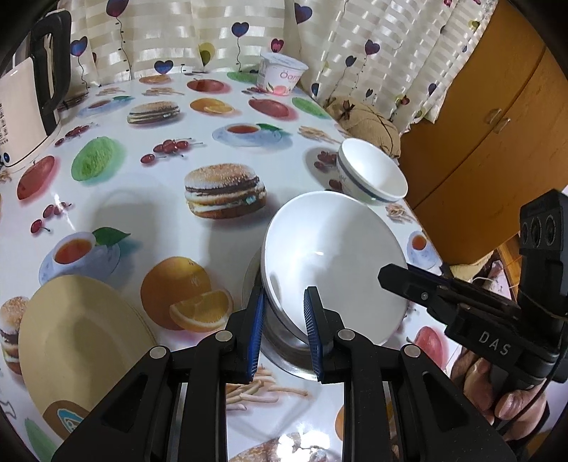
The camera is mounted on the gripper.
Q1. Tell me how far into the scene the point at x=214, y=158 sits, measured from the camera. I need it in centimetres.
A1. Approx. 25.7 centimetres

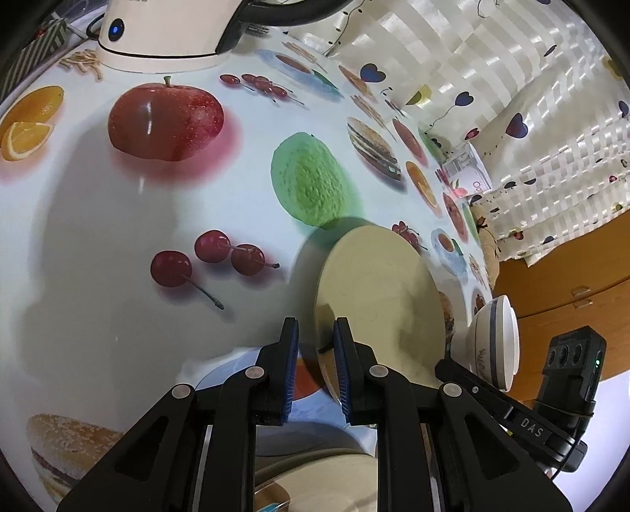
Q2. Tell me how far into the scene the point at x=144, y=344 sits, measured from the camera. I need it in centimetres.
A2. Approx. 8.4 centimetres

